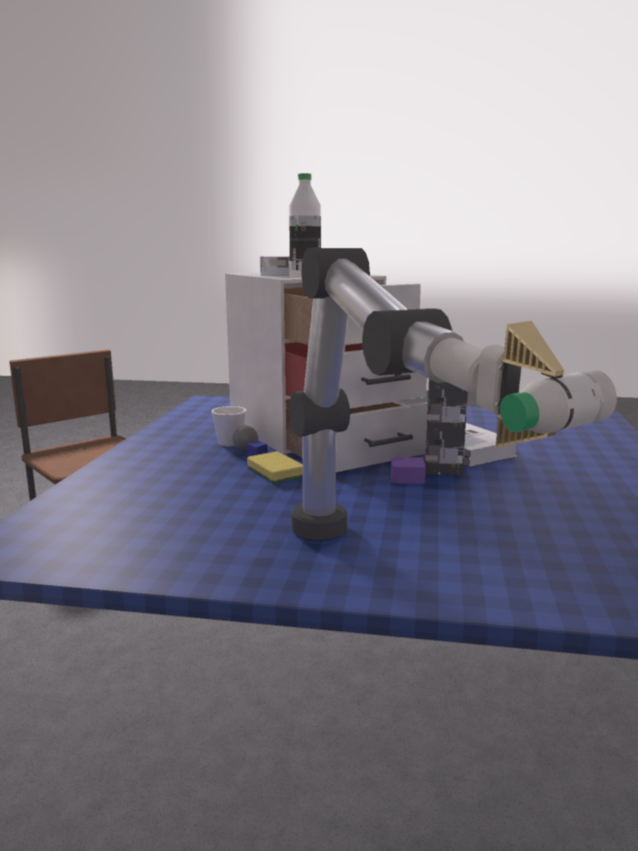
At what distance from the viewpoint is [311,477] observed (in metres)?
1.033

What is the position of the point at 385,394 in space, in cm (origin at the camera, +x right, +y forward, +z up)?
(13.3, 135.7, 6.3)

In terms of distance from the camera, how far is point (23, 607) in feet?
8.181

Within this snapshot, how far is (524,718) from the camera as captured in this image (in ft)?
6.291

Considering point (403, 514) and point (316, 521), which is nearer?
point (316, 521)

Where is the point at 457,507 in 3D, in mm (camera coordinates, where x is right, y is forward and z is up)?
(241, 1172, -143)

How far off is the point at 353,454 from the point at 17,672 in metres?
1.479

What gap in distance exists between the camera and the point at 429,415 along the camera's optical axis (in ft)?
4.281

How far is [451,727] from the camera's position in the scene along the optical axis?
1.882 metres

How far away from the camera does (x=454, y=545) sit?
102.7cm

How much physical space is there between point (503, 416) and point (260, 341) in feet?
3.287

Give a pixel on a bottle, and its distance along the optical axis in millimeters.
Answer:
[560,402], 517 millimeters

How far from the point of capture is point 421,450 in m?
1.425

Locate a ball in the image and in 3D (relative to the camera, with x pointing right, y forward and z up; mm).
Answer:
(244, 437), at (-160, 1450, -26)

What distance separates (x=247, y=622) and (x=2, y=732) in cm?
140.0

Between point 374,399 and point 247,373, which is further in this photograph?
point 247,373

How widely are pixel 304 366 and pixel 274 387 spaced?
0.126 metres

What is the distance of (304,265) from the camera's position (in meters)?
0.923

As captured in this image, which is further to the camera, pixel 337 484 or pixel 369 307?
pixel 337 484
